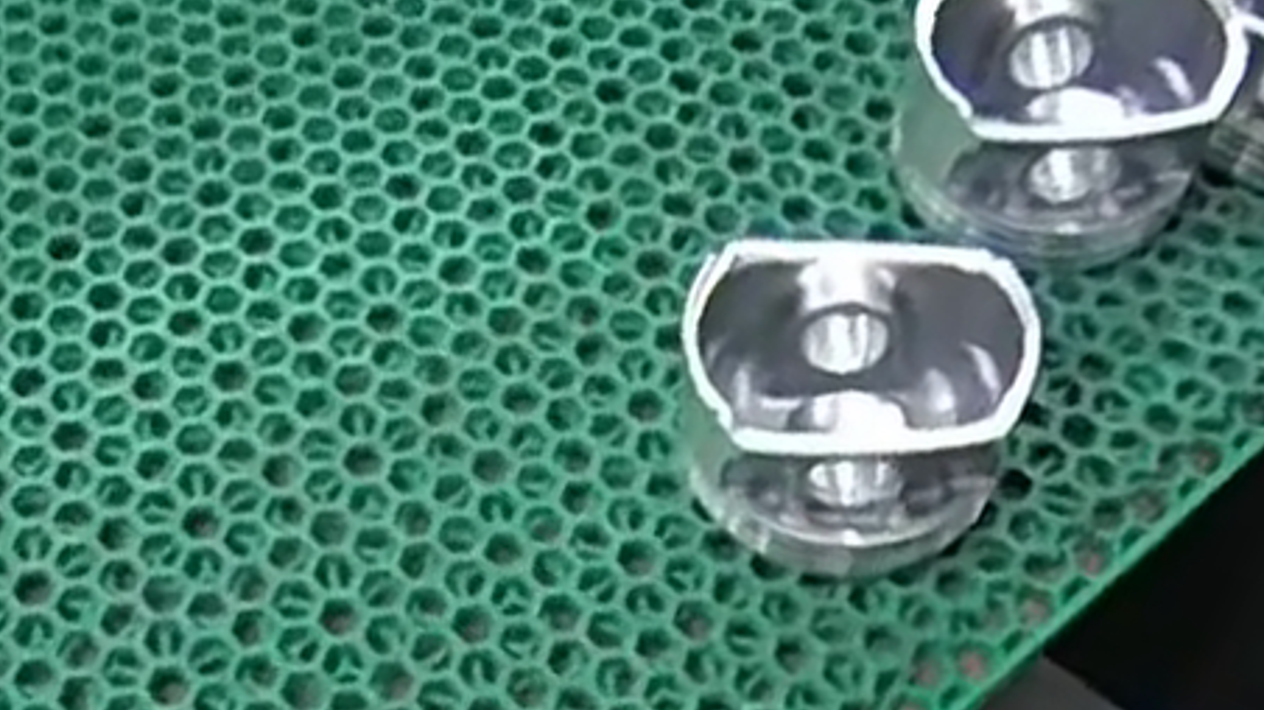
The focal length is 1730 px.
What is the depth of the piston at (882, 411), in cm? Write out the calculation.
Edges: (682, 380), (1037, 378)
Real size: about 8.3 cm
Size in the image = sqrt((1037 - 682)^2 + (380 - 378)^2) = 355 px
Distance from the camera = focal length * real size / size in the image = 1730 * 8.3 / 355 = 40.4 cm
